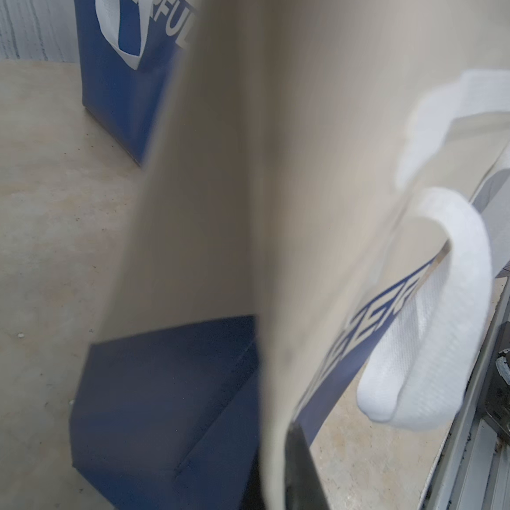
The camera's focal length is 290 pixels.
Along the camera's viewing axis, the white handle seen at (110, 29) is 0.28 m out.
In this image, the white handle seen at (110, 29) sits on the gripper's left.
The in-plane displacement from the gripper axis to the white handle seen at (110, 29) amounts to 0.15 m left and 0.15 m up.
